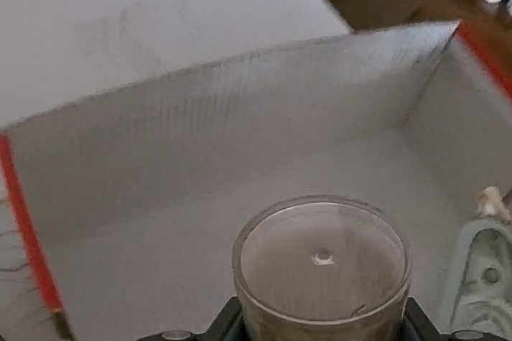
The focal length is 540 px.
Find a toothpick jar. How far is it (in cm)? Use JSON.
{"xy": [322, 321], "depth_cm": 11.2}
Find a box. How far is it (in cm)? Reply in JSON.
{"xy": [213, 105], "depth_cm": 26.4}
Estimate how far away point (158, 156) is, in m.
0.270
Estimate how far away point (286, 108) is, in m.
0.302
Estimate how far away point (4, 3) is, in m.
0.360
